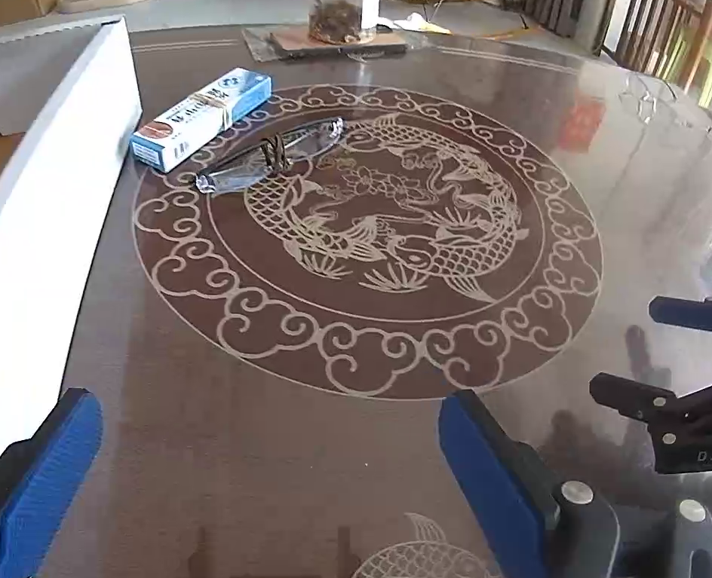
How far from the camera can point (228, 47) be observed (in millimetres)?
495

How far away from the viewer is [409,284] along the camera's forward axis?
29.7 centimetres

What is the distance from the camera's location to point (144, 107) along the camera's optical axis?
0.399 m

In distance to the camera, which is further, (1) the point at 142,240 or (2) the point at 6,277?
(1) the point at 142,240

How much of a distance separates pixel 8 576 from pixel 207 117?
1.197ft

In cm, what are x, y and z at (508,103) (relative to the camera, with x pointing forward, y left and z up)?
(47.6, -18.0, 20.3)

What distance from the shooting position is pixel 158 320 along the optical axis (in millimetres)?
255

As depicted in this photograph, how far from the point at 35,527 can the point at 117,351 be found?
193 millimetres

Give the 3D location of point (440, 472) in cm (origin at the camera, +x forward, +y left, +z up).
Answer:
(22.4, -4.6, -9.3)

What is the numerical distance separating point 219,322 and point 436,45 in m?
0.493

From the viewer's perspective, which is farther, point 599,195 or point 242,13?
point 242,13

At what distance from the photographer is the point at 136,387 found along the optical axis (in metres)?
0.228

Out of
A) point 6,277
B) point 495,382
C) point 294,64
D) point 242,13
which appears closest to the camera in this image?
point 6,277

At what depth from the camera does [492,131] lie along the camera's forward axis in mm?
430

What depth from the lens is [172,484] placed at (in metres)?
0.200

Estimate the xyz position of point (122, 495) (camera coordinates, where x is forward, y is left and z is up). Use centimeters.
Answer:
(19.1, 11.0, -10.4)

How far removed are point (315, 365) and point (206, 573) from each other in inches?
4.91

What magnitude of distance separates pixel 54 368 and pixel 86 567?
0.111m

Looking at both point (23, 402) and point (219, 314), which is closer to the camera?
point (23, 402)

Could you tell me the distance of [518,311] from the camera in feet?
0.966

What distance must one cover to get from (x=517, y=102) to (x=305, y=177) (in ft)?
0.965

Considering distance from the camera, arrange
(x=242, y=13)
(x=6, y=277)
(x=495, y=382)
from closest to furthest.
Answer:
(x=6, y=277), (x=495, y=382), (x=242, y=13)

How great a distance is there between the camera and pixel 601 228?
1.189ft
